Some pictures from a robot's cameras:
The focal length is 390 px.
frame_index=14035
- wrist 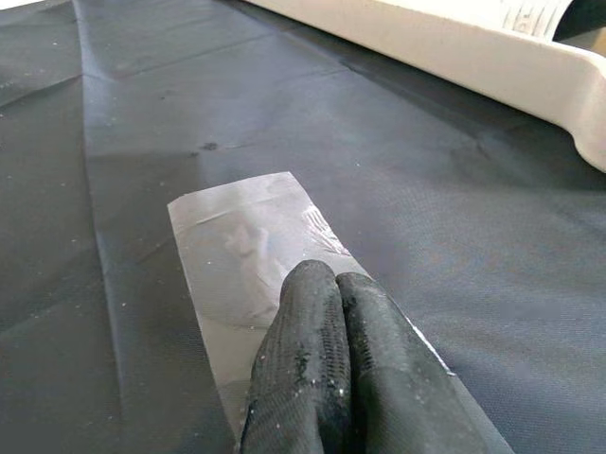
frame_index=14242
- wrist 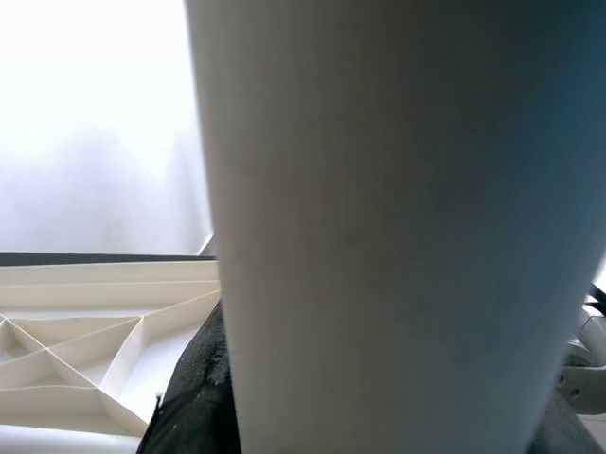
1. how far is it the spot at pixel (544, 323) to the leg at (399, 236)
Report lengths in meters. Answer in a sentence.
The distance of the spot at pixel (544, 323) from the leg at (399, 236) is about 0.029 m.
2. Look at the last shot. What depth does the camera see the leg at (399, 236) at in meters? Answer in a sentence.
The leg at (399, 236) appears at a camera distance of 0.050 m.
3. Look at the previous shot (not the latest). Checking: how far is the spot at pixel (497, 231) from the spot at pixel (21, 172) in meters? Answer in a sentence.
The spot at pixel (21, 172) lies at a distance from the spot at pixel (497, 231) of about 0.272 m.
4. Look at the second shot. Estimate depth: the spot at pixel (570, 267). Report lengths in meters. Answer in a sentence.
Seen from the camera, the spot at pixel (570, 267) lies at a depth of 0.057 m.
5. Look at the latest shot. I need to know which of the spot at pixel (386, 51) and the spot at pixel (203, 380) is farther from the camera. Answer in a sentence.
Depth comparison of the spot at pixel (386, 51) and the spot at pixel (203, 380): the farther is the spot at pixel (203, 380).
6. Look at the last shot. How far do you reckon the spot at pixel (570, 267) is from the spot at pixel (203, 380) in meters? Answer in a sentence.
The spot at pixel (570, 267) and the spot at pixel (203, 380) sit about 0.062 m from each other.
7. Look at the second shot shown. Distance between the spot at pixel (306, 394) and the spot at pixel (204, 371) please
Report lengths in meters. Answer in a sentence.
The distance from the spot at pixel (306, 394) to the spot at pixel (204, 371) is 0.020 m.
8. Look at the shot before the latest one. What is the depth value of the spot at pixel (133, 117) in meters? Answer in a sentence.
The spot at pixel (133, 117) appears at a camera distance of 0.270 m.
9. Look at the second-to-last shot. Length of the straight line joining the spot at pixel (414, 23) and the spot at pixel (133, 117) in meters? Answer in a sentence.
Going straight from the spot at pixel (414, 23) to the spot at pixel (133, 117) covers 0.200 m.
